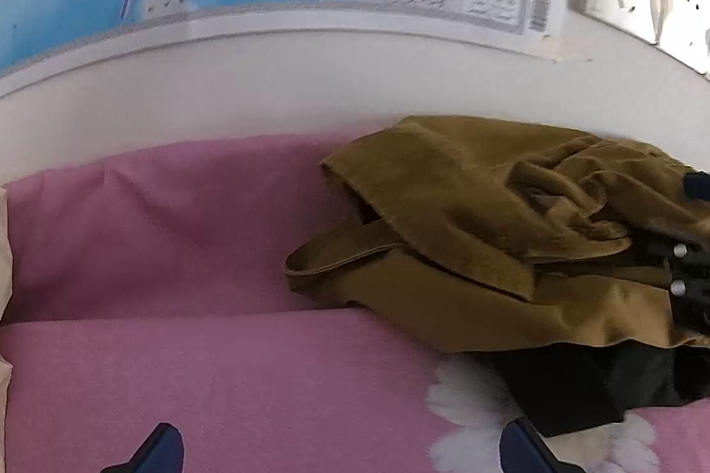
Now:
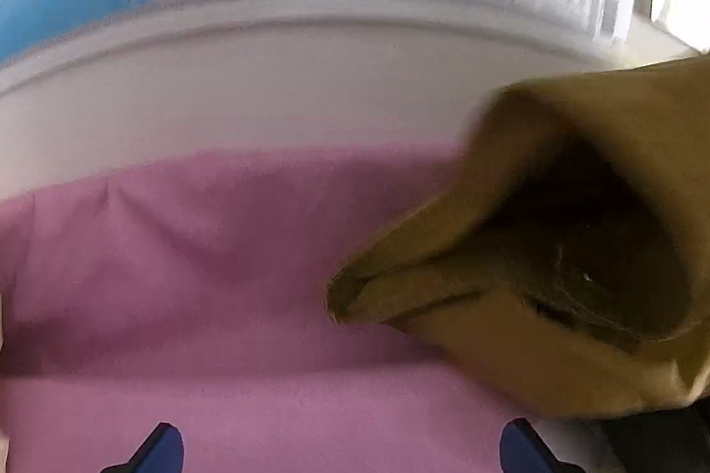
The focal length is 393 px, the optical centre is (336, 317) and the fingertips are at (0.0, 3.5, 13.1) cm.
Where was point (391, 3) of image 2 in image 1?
[333, 14]
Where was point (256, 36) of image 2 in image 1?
[223, 47]
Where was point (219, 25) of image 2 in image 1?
[193, 38]
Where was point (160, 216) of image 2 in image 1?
[145, 193]
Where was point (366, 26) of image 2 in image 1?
[312, 35]
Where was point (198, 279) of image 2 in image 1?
[175, 244]
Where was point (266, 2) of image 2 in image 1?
[231, 18]
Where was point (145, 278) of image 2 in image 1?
[132, 243]
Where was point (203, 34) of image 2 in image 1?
[181, 44]
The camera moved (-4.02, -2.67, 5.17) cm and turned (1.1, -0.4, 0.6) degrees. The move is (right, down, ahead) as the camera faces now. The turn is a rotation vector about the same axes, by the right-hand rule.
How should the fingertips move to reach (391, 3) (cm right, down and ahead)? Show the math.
Match in image 1: (333, 14)
Lens distortion: too large to triangulate
Depth ≈ 20.3 cm
Right of the camera ≈ 3.7 cm
Down from the camera ≈ -21.5 cm
From the fingertips = (right, down, depth) − fingertips = (3.7, -21.5, 20.3) − (0.0, 3.5, 13.1) = (3.7, -25.0, 7.2) cm
Between the fingers? no
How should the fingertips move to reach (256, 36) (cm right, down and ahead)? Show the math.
Match in image 1: (223, 47)
Lens distortion: too large to triangulate
Depth ≈ 21.5 cm
Right of the camera ≈ -5.5 cm
Down from the camera ≈ -19.3 cm
From the fingertips = (right, down, depth) − fingertips = (-5.5, -19.3, 21.5) − (0.0, 3.5, 13.1) = (-5.5, -22.8, 8.4) cm
Between the fingers? no
